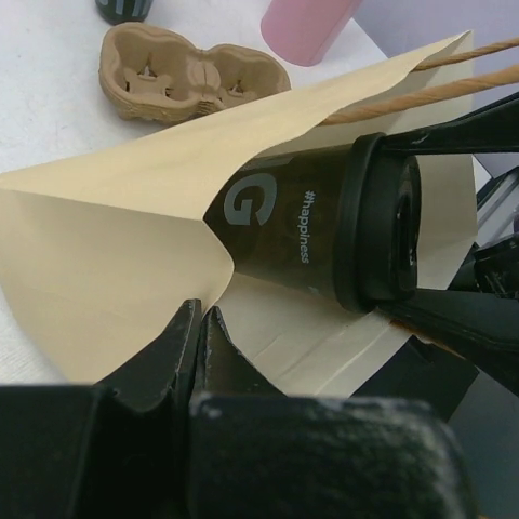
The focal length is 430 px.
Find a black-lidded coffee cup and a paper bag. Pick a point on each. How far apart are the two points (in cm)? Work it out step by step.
Black-lidded coffee cup: pixel (322, 222), depth: about 18.1 cm
Paper bag: pixel (100, 242), depth: about 17.9 cm
Offset across the image: about 9.4 cm
Depth offset = 18.1 - 17.9 = 0.2 cm
Total distance = sqrt(offset across the image^2 + depth offset^2) = sqrt(9.4^2 + 0.2^2) = 9.4 cm
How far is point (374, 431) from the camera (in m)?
0.03
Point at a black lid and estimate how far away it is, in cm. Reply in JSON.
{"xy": [375, 243], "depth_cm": 17.2}
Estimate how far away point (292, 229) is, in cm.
19.3
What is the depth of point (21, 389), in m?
0.03
